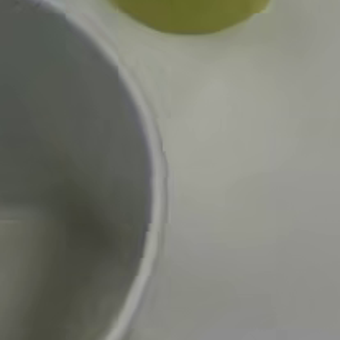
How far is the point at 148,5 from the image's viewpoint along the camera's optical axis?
53.3 cm

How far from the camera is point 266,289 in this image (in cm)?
47.0

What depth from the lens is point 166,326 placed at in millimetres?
460

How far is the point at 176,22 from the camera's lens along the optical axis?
0.545 meters

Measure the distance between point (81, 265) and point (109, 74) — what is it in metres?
0.217

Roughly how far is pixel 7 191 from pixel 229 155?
0.171 meters

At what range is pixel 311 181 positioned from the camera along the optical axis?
19.91 inches

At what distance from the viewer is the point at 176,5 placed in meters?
0.523

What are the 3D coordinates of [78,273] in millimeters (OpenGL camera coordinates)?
(-64, -74, -460)

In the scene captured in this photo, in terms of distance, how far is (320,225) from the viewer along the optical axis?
0.490m

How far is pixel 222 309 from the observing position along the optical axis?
0.464 m

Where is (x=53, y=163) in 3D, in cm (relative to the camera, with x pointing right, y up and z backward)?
(-7.0, 0.3, -40.7)

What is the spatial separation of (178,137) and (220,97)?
5.1 cm

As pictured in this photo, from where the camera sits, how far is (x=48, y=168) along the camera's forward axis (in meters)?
0.417

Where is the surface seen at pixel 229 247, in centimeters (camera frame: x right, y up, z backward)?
(4.5, -5.9, -48.4)
